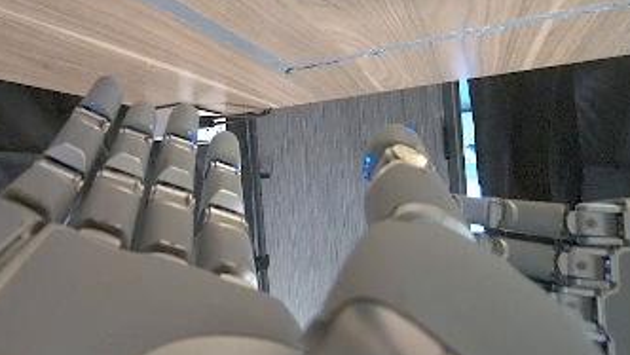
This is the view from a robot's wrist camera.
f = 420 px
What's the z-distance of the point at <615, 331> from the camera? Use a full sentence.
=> Measured from the camera, the point at <615, 331> is 248 mm away.
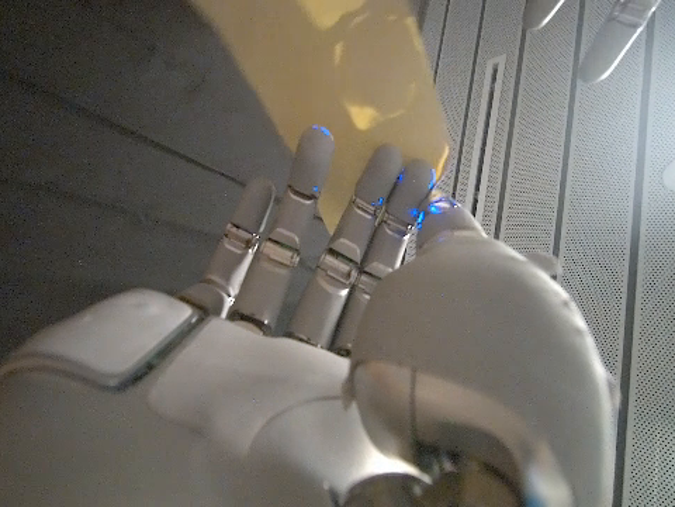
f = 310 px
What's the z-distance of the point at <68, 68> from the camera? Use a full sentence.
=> Measured from the camera, the point at <68, 68> is 336 mm away.
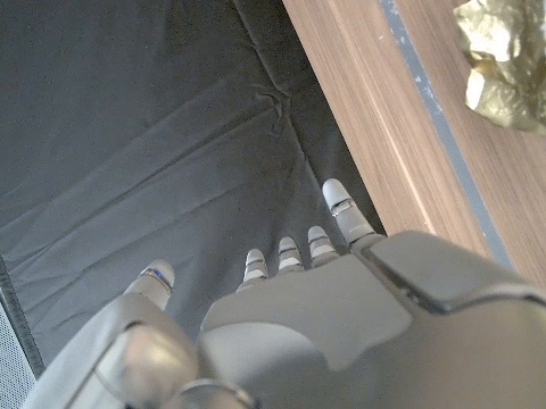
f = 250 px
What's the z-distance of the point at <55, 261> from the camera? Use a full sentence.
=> Measured from the camera, the point at <55, 261> is 523 mm away.
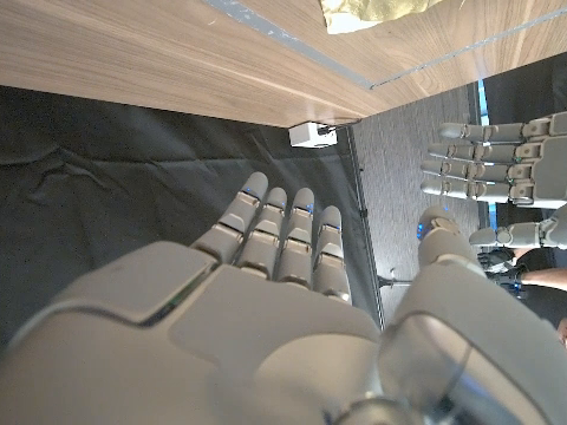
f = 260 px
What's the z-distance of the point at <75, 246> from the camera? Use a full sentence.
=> Measured from the camera, the point at <75, 246> is 389 mm away.
